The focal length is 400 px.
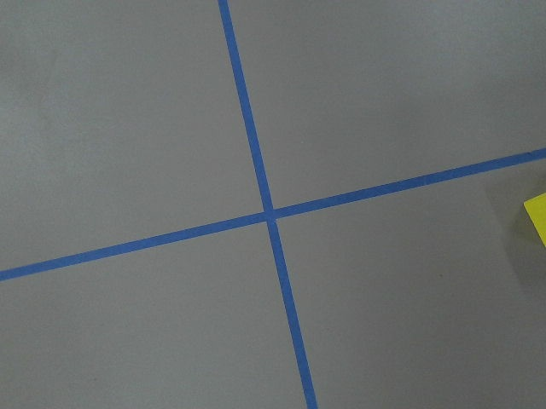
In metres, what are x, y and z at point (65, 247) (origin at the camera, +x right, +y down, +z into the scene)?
(-0.212, 0.042, 0.405)

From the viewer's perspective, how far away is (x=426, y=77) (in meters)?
0.40

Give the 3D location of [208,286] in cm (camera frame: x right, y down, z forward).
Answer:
(-6.4, 8.1, 39.5)

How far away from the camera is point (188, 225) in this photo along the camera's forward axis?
0.40 metres

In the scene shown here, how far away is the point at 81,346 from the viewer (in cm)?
39.7

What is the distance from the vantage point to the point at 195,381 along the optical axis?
389 mm

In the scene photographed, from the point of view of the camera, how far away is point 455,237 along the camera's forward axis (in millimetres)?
389

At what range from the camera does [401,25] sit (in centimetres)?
40.8

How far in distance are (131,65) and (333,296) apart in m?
0.32

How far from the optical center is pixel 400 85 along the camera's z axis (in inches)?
15.86

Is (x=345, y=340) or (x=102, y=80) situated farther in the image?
(x=102, y=80)

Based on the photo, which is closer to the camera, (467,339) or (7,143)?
(467,339)

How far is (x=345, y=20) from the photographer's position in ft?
1.35

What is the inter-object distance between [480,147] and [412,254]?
0.13 meters

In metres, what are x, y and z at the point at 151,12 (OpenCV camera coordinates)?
(-0.129, -0.207, 0.421)

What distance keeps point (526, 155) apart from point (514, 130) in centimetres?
2.8

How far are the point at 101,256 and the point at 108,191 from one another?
2.65 inches

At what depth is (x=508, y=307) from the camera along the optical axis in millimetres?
381

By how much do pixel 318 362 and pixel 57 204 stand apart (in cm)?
30.9

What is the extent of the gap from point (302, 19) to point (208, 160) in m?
0.18
